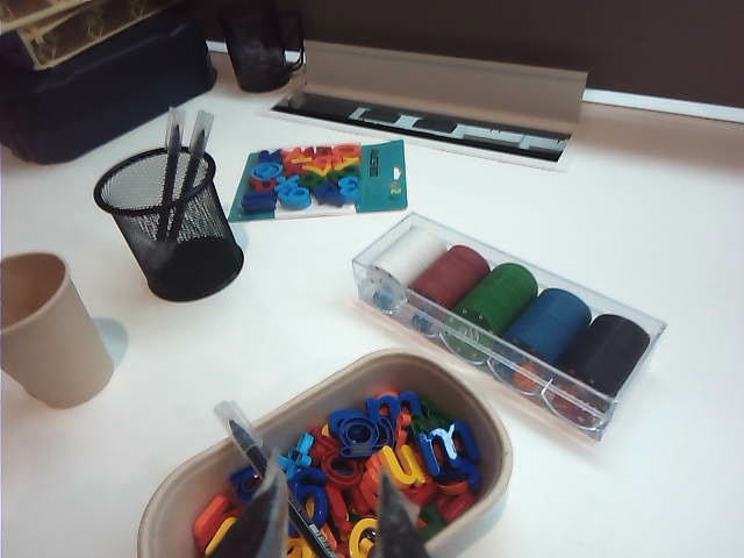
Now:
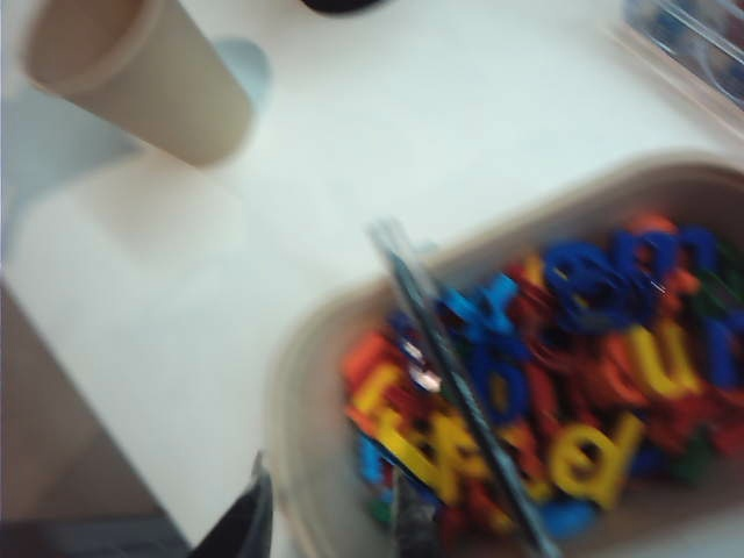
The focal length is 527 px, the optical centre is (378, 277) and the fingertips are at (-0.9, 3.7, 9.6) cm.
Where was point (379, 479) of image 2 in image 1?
out of view
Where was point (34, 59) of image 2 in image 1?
out of view
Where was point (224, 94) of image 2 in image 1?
[94, 356]
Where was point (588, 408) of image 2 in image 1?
[364, 507]
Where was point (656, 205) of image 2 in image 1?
[385, 383]
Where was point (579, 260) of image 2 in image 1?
[348, 417]
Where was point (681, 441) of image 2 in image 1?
[422, 514]
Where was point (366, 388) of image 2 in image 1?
[214, 539]
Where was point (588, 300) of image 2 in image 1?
[356, 438]
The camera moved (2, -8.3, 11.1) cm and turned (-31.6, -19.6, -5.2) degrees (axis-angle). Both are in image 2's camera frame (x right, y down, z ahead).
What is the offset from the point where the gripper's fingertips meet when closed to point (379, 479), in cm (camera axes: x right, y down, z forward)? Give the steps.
In image 1: out of view, so can't triangulate
Depth ≈ 20.4 cm
Right of the camera = (x - centre x) · depth / focal length = (379 - 378) · 20.4 / 527 = 0.0 cm
Down from the camera = (y - centre y) · depth / focal length = (479 - 277) · 20.4 / 527 = 7.8 cm
Offset = (right, down, depth) - fingertips = (0.0, 7.8, 20.4) - (-0.9, 3.7, 9.6) = (0.9, 4.1, 10.8) cm
Would the fingertips close on that exact spot? no
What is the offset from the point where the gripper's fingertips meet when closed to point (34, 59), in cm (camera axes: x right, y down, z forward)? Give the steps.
In image 1: out of view, so can't triangulate
Depth ≈ 23.3 cm
Right of the camera = (x - centre x) · depth / focal length = (34 - 378) · 23.3 / 527 = -15.2 cm
Down from the camera = (y - centre y) · depth / focal length = (59 - 277) · 23.3 / 527 = -9.6 cm
Offset = (right, down, depth) - fingertips = (-15.2, -9.6, 23.3) - (-0.9, 3.7, 9.6) = (-14.3, -13.3, 13.7) cm
Would the fingertips close on that exact spot? no
